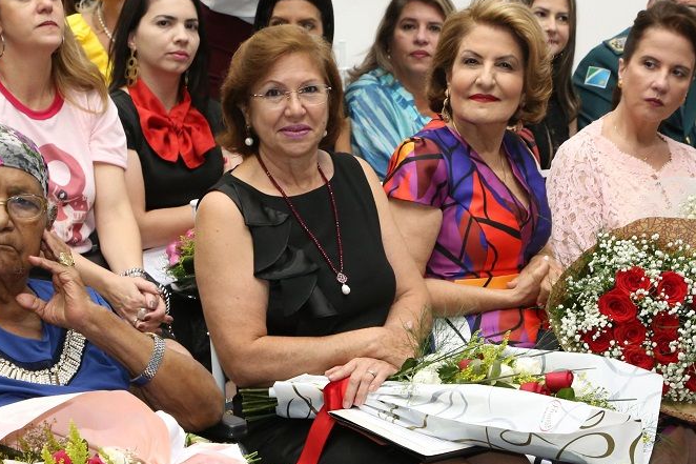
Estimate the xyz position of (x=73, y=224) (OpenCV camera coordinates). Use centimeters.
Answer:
(-74, -2, 327)

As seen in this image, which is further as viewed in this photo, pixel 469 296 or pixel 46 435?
pixel 469 296

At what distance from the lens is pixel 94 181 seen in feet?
10.9

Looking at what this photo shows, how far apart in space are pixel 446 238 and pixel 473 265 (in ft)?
0.36

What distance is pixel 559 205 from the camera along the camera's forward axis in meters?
3.49

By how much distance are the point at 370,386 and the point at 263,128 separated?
0.69 metres

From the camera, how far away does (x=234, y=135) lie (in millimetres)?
3047

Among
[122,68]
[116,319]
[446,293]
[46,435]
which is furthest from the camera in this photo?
[122,68]

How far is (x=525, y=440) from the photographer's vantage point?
2.49m

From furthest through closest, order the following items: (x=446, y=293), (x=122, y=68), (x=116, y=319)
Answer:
1. (x=122, y=68)
2. (x=446, y=293)
3. (x=116, y=319)

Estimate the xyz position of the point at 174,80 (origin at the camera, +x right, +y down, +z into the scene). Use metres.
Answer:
(-0.56, -0.48, 3.92)

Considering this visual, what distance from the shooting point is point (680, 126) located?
15.0 ft

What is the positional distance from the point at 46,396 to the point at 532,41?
5.65ft

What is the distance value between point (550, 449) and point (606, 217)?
112 centimetres

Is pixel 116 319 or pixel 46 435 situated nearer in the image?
pixel 46 435

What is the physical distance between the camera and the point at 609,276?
2.82 meters

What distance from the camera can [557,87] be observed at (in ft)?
15.4

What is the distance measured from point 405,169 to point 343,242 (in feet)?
1.19

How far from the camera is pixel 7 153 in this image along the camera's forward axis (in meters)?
2.46

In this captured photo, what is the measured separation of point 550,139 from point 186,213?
1.51 meters

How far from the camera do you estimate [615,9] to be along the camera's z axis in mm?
5844

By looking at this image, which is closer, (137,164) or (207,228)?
(207,228)

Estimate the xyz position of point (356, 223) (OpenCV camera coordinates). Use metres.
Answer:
(0.02, -0.02, 3.02)
